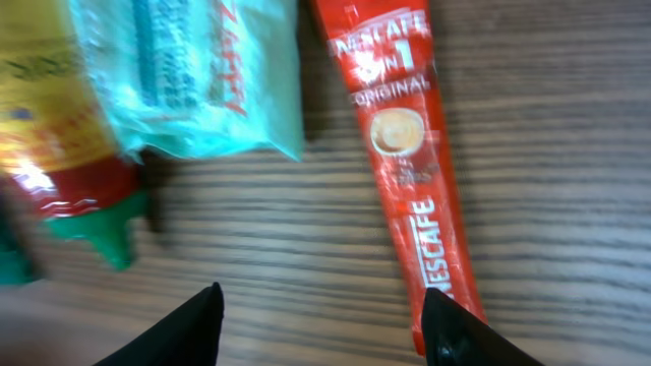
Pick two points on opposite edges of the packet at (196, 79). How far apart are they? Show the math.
Actual span ≈ 6.9 cm
Edge pixels: (92, 79), (299, 79)
Span in pixels = 299 − 92 = 207 px
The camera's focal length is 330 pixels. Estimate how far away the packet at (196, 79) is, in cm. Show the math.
Distance from the camera = focal length × actual span ÷ span in pixels = 330 × 6.9 ÷ 207 = 11.0 cm
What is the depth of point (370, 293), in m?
0.156
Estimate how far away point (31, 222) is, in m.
0.205
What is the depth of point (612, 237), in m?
0.118
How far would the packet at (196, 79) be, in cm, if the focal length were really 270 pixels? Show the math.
Distance from the camera = focal length × actual span ÷ span in pixels = 270 × 6.9 ÷ 207 = 9.0 cm
